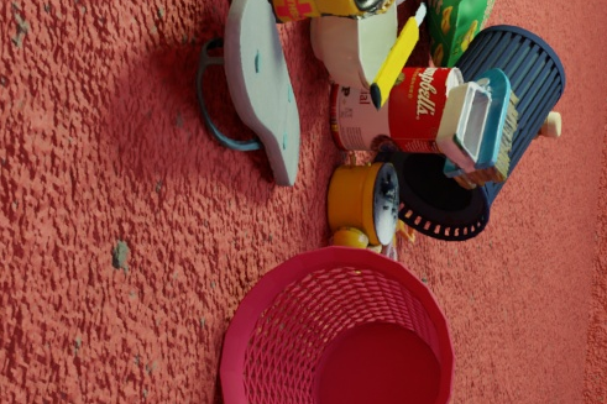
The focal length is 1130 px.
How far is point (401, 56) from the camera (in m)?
1.09
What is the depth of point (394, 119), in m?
1.09
